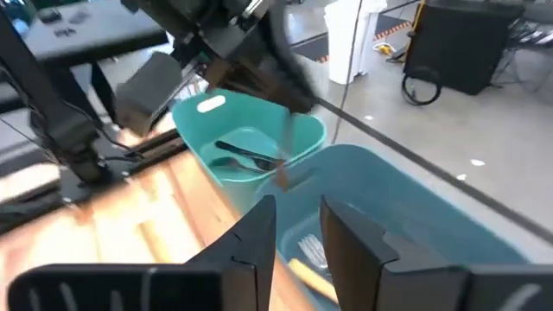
- depth of the silver fork: 42.3 cm
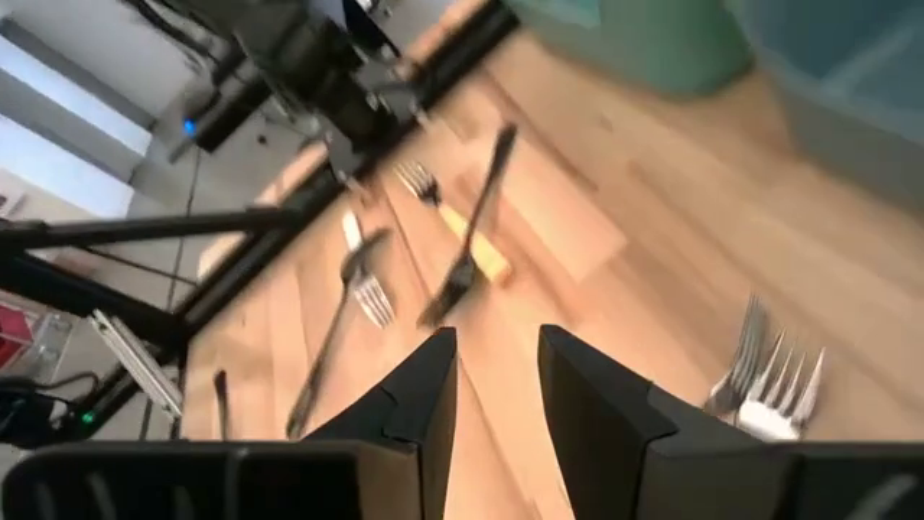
- depth of the white handle: 50.1 cm
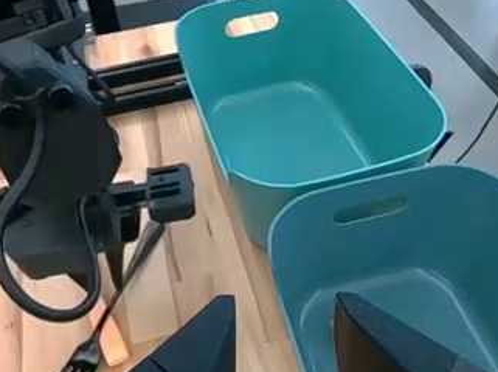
- depth of the dark fork at column 79, row 369: 41.7 cm
